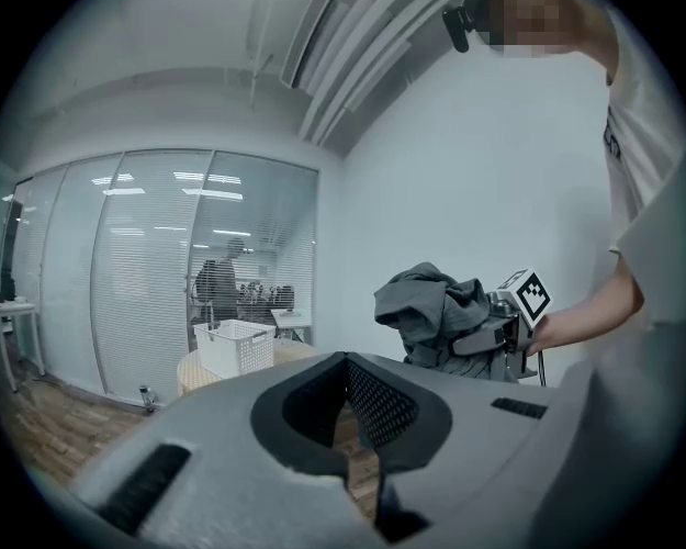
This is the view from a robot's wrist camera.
camera-to-pixel (362, 276) distance = 134 cm
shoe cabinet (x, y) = Not in the image
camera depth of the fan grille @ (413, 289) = Not in frame
Euclidean the garment @ (437, 312)–pixel (386, 339) = 105 cm
distance from pixel (471, 318) to pixel (295, 279) = 142 cm
